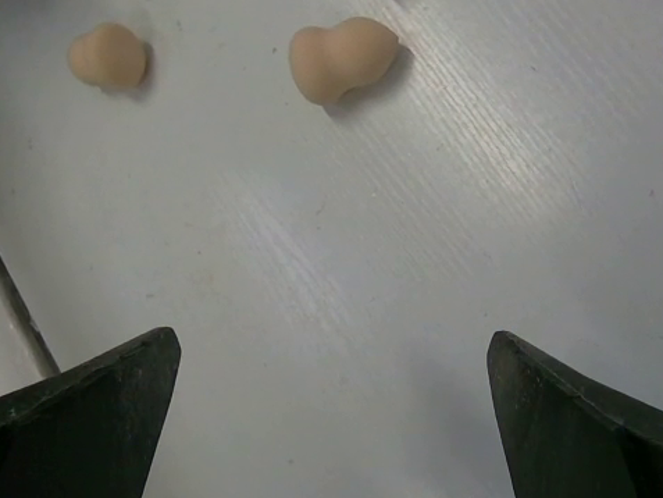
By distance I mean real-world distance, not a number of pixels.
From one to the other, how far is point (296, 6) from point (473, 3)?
0.104m

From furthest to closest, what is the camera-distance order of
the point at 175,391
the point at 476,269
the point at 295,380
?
1. the point at 175,391
2. the point at 295,380
3. the point at 476,269

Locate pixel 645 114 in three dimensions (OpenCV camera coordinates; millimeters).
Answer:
(141, -60, 242)

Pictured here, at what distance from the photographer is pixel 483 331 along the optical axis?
0.895 feet

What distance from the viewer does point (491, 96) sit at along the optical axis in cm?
27.2

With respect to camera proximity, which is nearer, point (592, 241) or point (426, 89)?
point (592, 241)

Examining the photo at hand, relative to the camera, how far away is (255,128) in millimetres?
335

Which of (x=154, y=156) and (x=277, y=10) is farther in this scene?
(x=154, y=156)

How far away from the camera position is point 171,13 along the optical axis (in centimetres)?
36.4

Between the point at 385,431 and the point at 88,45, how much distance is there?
0.966ft

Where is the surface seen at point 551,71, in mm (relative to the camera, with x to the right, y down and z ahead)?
(105, -85, 260)

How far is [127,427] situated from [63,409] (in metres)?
0.028

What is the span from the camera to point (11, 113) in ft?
1.432

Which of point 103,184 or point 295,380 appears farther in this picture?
point 103,184

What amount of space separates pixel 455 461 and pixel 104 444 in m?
0.215

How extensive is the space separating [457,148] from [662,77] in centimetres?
9.5

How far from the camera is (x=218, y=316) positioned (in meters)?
0.347

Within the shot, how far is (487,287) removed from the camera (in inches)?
10.71

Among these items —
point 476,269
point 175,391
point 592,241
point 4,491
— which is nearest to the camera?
point 4,491

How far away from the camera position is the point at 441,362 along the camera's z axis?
28.2 cm

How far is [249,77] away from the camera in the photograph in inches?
13.24

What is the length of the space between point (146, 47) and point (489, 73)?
0.231 m

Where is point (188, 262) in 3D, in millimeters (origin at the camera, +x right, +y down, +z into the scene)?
(-93, 9, 357)
